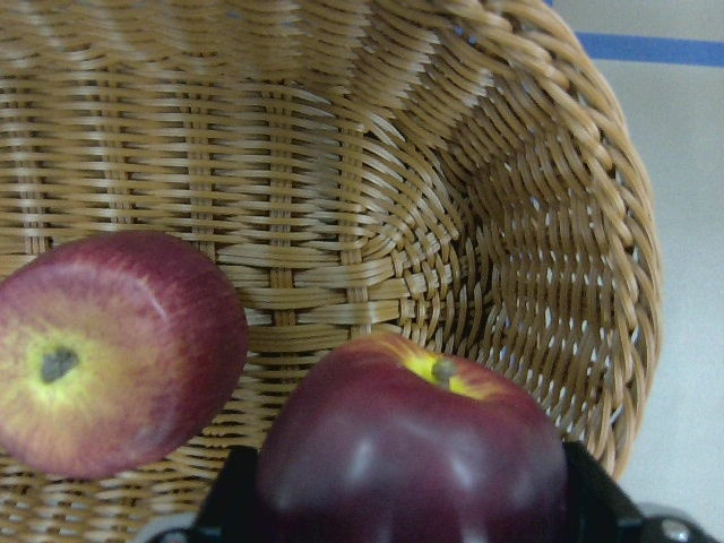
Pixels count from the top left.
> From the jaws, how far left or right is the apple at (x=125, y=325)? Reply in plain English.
The left/right gap between the gripper fingers and the apple at (x=125, y=325) measures 7.9 centimetres to the left.
